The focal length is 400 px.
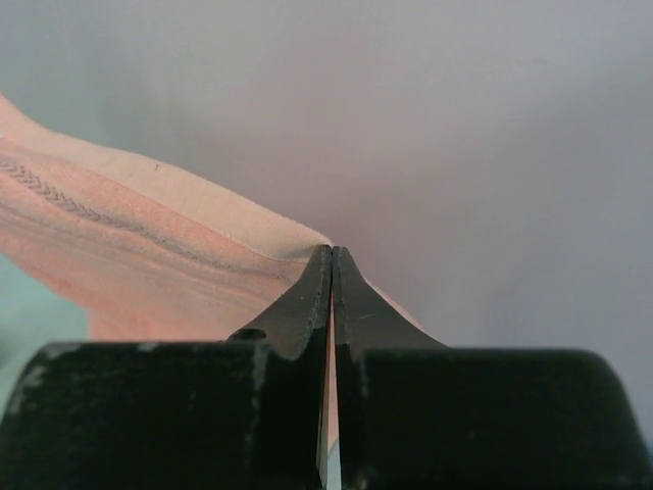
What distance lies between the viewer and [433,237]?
1.010ft

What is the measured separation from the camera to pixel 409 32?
0.756ft

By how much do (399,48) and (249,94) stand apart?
0.13 metres

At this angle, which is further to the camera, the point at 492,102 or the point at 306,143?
the point at 306,143

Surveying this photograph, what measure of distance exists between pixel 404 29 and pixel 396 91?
3.6 centimetres

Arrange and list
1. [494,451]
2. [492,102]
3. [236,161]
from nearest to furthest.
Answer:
1. [494,451]
2. [492,102]
3. [236,161]

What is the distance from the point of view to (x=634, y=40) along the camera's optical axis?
0.19 metres

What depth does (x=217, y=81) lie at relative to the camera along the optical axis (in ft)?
1.05

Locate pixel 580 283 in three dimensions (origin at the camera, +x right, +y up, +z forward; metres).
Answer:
(0.171, -0.025, 0.271)

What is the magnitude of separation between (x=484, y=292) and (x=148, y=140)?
343mm

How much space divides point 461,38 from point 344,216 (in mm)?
162

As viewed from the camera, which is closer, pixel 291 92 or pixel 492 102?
pixel 492 102

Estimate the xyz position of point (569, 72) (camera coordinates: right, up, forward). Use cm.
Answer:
(12.4, 9.0, 20.4)

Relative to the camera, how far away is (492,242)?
285 mm

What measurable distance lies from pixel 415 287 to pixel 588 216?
0.475 ft

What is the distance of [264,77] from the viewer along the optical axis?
29.6cm

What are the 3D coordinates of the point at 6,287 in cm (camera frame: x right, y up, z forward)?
(-47.8, -5.9, 58.0)

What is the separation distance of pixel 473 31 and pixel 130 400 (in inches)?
9.53

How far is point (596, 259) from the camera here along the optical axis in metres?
0.26

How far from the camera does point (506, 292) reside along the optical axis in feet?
1.00

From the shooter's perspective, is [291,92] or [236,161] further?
[236,161]

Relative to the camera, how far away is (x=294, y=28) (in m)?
0.26

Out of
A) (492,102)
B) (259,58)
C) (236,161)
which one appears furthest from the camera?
(236,161)
